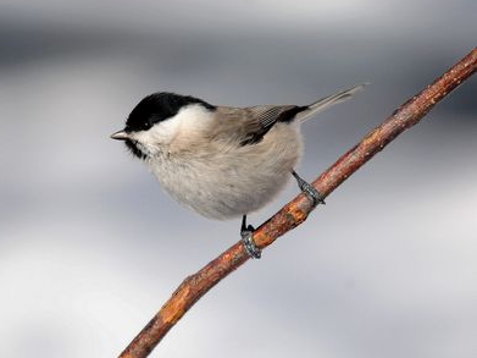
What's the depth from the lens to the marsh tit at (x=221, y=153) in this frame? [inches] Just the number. 17.5
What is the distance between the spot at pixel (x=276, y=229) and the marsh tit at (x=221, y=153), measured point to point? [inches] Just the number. 4.7
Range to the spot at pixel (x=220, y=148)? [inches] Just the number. 17.6
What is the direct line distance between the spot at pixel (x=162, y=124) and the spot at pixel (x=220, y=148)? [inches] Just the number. 1.0
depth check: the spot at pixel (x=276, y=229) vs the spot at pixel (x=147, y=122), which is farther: spot at pixel (x=147, y=122)
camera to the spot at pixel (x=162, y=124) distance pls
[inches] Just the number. 17.2
